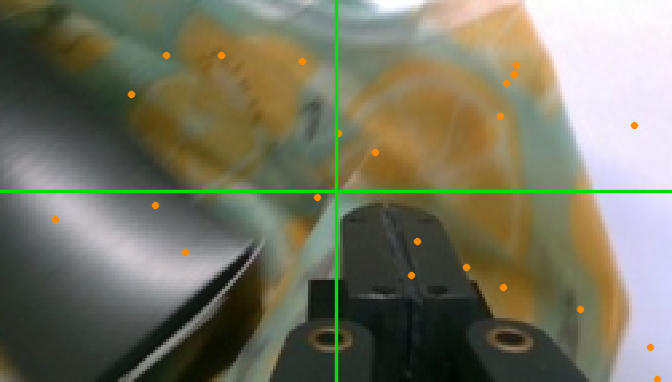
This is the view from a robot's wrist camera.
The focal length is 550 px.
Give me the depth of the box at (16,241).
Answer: About 10.4 centimeters.
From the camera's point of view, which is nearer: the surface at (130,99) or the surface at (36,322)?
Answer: The surface at (36,322).
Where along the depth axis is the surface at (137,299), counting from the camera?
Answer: About 9.9 centimeters.
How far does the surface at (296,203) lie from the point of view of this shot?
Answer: About 16.7 centimeters.
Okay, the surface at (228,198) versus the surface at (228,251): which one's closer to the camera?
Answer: The surface at (228,251).
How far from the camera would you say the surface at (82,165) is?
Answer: About 11.4 centimeters.
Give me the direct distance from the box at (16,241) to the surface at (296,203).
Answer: About 8.0 centimeters.
